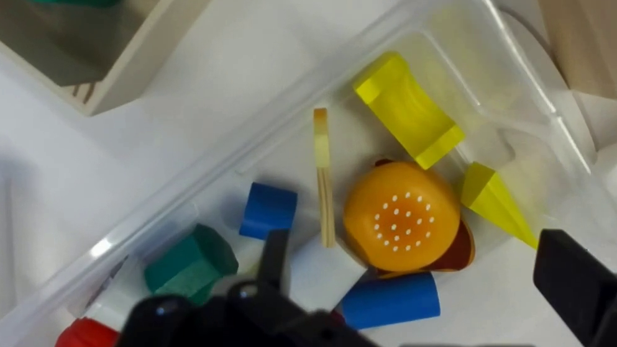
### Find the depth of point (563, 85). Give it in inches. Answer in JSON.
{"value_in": 10.7}

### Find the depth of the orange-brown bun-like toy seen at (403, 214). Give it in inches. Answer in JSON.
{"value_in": 10.4}

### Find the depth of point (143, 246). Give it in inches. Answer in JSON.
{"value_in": 11.6}

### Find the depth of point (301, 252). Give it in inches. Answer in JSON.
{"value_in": 11.1}

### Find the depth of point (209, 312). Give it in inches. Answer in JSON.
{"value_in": 4.5}

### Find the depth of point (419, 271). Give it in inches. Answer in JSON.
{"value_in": 11.5}

